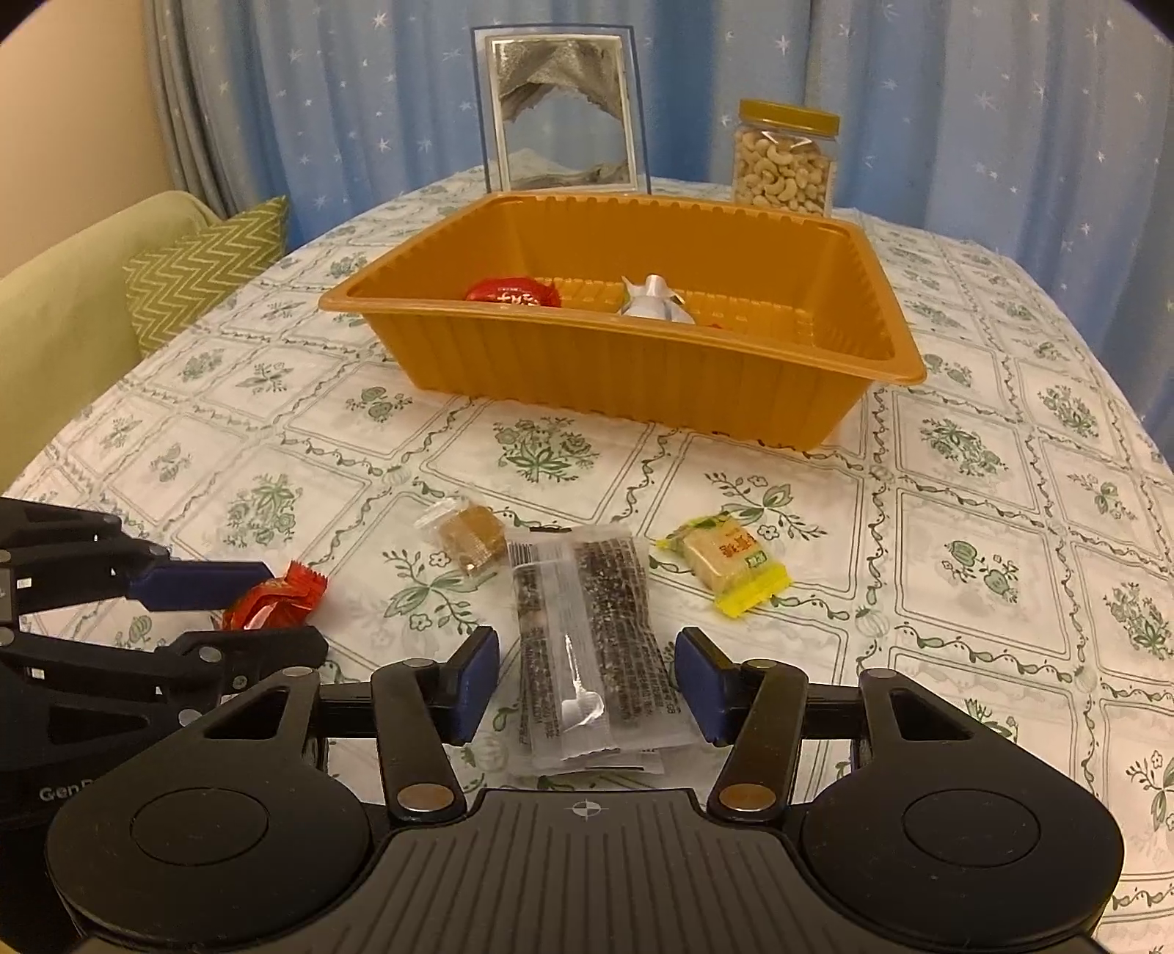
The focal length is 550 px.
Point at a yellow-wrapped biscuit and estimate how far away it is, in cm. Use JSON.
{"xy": [723, 555], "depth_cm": 18.1}
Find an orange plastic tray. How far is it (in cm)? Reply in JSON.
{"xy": [797, 296], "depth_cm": 33.1}
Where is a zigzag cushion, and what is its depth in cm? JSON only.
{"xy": [177, 282], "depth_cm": 75.6}
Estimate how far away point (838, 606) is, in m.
0.175
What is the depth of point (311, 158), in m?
0.905
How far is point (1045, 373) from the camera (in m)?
0.284
